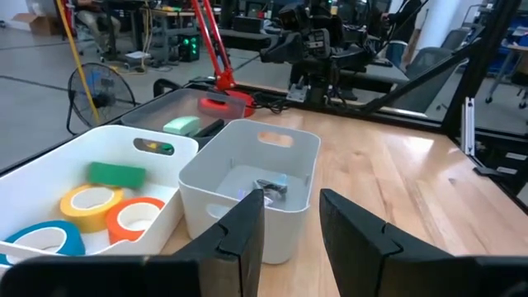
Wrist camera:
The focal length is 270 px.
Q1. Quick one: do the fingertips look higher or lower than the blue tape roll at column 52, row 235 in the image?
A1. higher

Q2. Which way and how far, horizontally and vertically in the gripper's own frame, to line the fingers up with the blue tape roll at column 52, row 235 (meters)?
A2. left: 0.213, down: 0.105

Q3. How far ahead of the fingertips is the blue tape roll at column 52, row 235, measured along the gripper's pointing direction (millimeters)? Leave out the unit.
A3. 111

